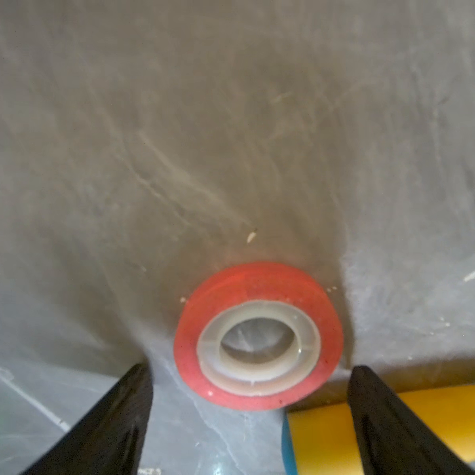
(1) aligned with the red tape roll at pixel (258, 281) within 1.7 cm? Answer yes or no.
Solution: no
